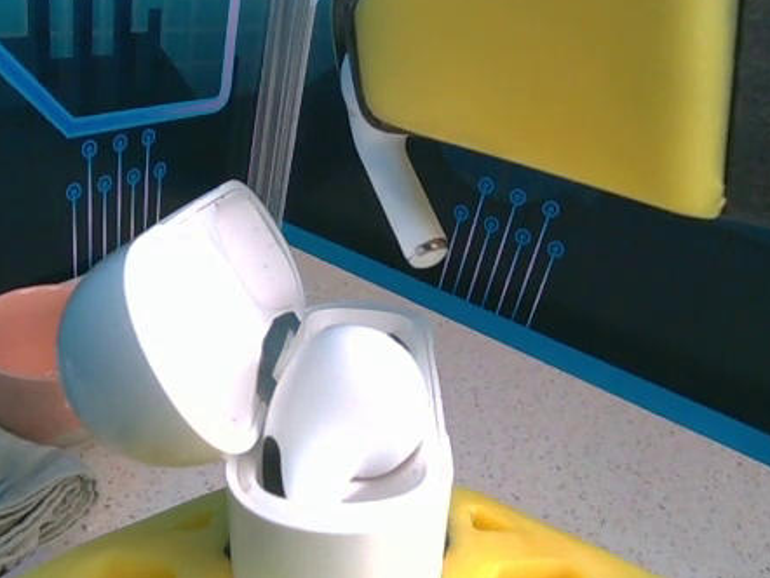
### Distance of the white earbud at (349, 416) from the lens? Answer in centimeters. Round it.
6 cm

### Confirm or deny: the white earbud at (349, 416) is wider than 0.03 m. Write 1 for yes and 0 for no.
0

